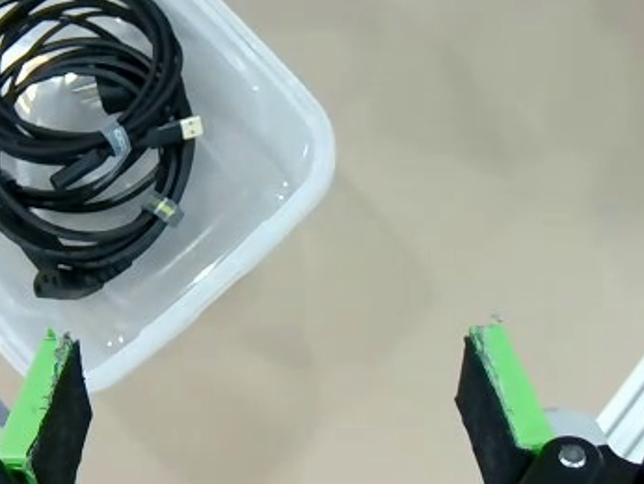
**Question:** The spot at pixel (101, 133) is it farther from camera than the spot at pixel (339, 479)? True or false?
**Answer:** False.

**Question:** What's the camera's distance to the spot at pixel (596, 406)? Reply in plain English.
**Answer:** It's about 431 mm away.

**Question:** Tell me how far it is between the spot at pixel (460, 449) and the spot at pixel (101, 133). Reply in plain English.
**Answer:** About 298 mm.

